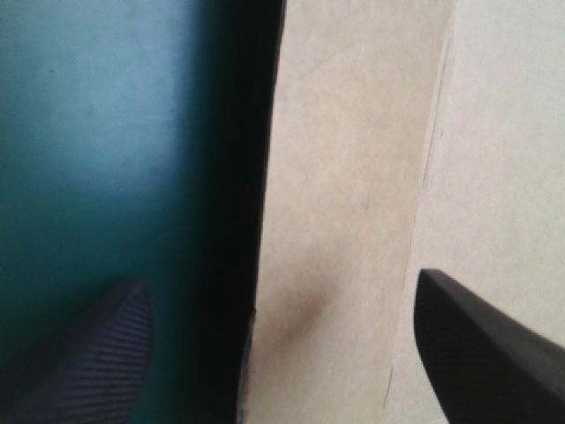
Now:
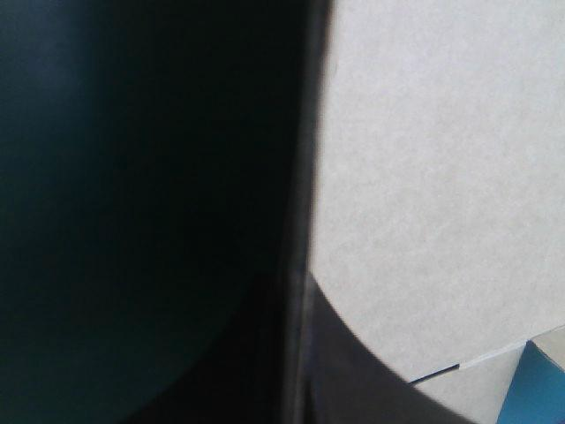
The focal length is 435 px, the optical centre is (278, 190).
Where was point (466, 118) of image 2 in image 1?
[517, 179]
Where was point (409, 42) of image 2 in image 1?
[478, 126]
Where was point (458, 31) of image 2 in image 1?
[509, 117]
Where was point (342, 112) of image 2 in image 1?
[437, 176]
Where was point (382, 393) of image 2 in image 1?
on the gripper
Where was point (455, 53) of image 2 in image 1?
[508, 132]
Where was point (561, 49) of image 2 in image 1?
out of view
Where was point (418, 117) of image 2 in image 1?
[485, 179]
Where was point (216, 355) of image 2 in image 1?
on the gripper
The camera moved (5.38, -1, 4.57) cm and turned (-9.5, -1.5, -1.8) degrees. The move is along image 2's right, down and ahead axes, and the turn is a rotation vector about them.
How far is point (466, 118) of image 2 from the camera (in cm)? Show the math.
Match in image 1: (517, 179)
Lens distortion: small
With the camera's turn undone = (517, 179) rotated by (9.5, 1.5, 1.8) degrees = (538, 113)
Shift in x = 538 - 466 = 72 px
Pixels from centre = 538 - 278 = 260 px
Depth = (focal length * move right - pixels from centre * move ahead) / shift = (435 * 5.38 - 260 * 4.57) / 72 = (2340.3 - 1188.2) / 72 = 1152.1 / 72 = 16.0 cm
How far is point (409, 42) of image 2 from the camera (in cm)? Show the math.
Match in image 1: (478, 126)
Lens distortion: small
With the camera's turn undone = (478, 126) rotated by (9.5, 1.5, 1.8) degrees = (503, 55)
Shift in x = 503 - 409 = 94 px
Pixels from centre = 503 - 278 = 225 px
Depth = (focal length * move right - pixels from centre * move ahead) / shift = (435 * 5.38 - 225 * 4.57) / 94 = (2340.3 - 1028.25) / 94 = 1312.05 / 94 = 14.0 cm
